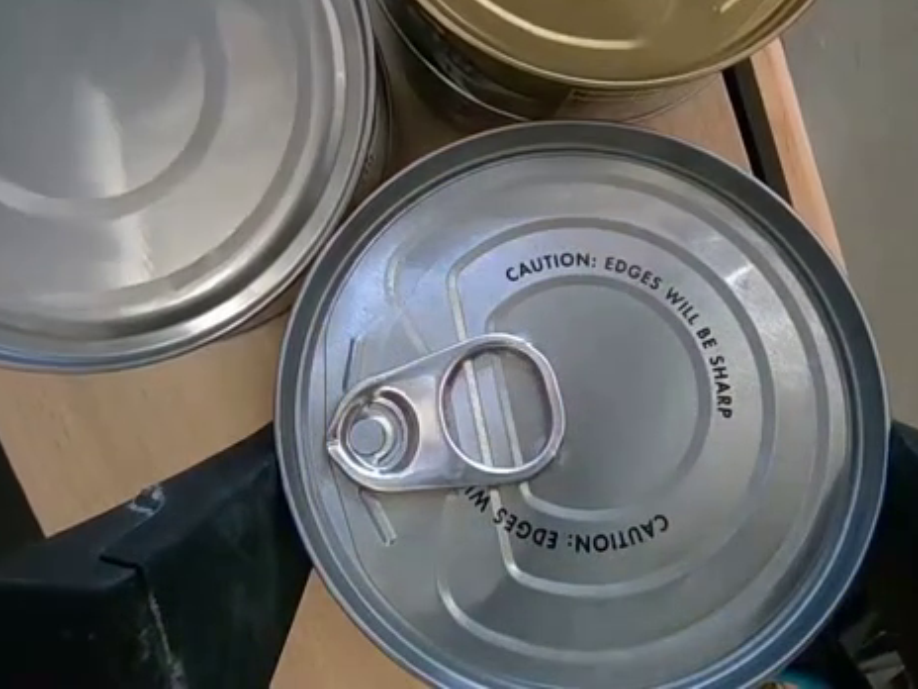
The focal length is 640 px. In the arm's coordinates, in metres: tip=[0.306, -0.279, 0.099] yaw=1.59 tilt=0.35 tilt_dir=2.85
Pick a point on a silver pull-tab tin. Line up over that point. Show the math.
Silver pull-tab tin: at (582, 400)
Where the gripper would land: (593, 443)
Error right in the image ≈ -0.006 m
Error up in the image ≈ 0.010 m
Image right, in the arm's axes = (cos(yaw), sin(yaw)) = (cos(1.59), sin(1.59)) = (-0.019, 1.000)
Image up, in the arm's axes = (-sin(yaw), cos(yaw)) = (-1.000, -0.019)
Move = error right × image right + error up × image up = -0.006 × (-0.019, 1.000) + 0.010 × (-1.000, -0.019) = (-0.010, -0.006) m
Target = tip + move = (0.306, -0.279) + (-0.010, -0.006) = (0.296, -0.285) m
Distance to move = √((-0.010)² + (-0.006)²) = 0.012 m
Lined up to begin with (within 0.02 m)? 0.012 < 0.02, so yes
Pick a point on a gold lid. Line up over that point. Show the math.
Gold lid: at (592, 26)
Where the gripper would land: (593, 443)
Error right in the image ≈ -0.003 m
Error up in the image ≈ 0.065 m
Image right, in the arm's axes = (cos(yaw), sin(yaw)) = (cos(1.59), sin(1.59)) = (-0.019, 1.000)
Image up, in the arm's axes = (-sin(yaw), cos(yaw)) = (-1.000, -0.019)
Move = error right × image right + error up × image up = -0.003 × (-0.019, 1.000) + 0.065 × (-1.000, -0.019) = (-0.065, -0.004) m
Target = tip + move = (0.306, -0.279) + (-0.065, -0.004) = (0.241, -0.283) m
Distance to move = √((-0.065)² + (-0.004)²) = 0.065 m
Lined up to begin with (within 0.02 m)? 0.065 ≥ 0.02, so no
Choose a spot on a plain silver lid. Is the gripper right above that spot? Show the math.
Plain silver lid: at (119, 143)
Where the gripper would land: (593, 443)
Error right in the image ≈ -0.069 m
Error up in the image ≈ 0.046 m
Image right, in the arm's axes = (cos(yaw), sin(yaw)) = (cos(1.59), sin(1.59)) = (-0.019, 1.000)
Image up, in the arm's axes = (-sin(yaw), cos(yaw)) = (-1.000, -0.019)
Move = error right × image right + error up × image up = -0.069 × (-0.019, 1.000) + 0.046 × (-1.000, -0.019) = (-0.045, -0.070) m
Target = tip + move = (0.306, -0.279) + (-0.045, -0.070) = (0.261, -0.349) m
Distance to move = √((-0.045)² + (-0.070)²) = 0.083 m
Lined up (within 0.02 m)? 0.083 ≥ 0.02, so no
